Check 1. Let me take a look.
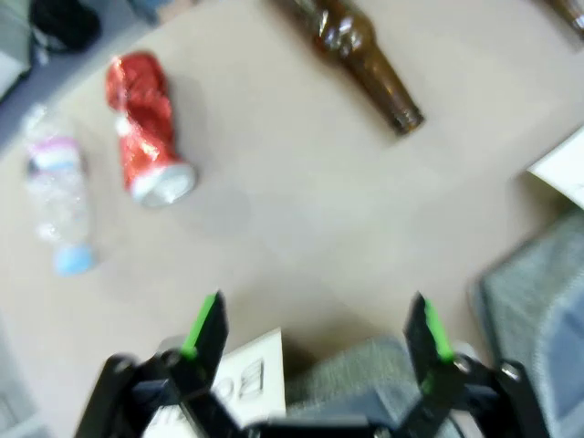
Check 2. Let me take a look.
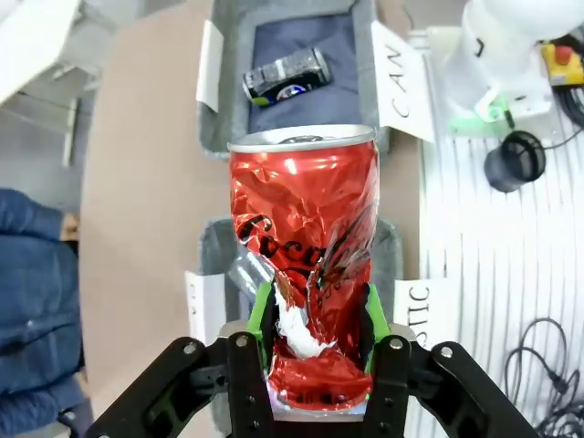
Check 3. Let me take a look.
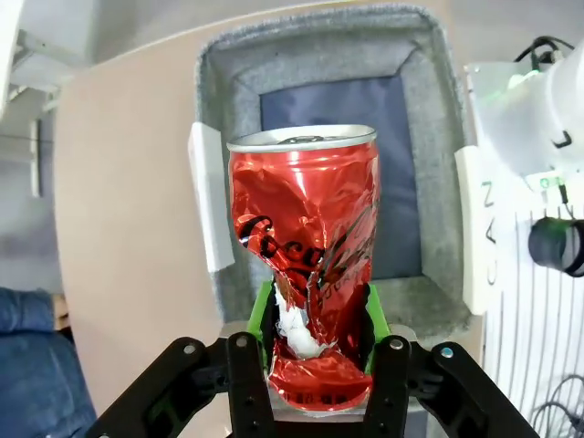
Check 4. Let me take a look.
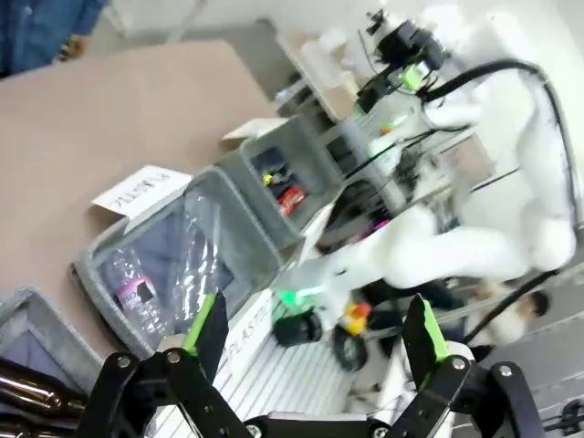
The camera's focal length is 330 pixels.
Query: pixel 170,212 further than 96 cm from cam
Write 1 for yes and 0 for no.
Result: 0
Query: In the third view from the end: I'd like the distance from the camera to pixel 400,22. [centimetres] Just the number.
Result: 42.5
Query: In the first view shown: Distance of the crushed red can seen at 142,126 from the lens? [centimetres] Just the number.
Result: 22.6
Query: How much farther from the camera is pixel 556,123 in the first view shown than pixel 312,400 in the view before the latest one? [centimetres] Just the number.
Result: 10.0
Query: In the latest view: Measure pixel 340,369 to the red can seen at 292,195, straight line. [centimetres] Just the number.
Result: 54.8
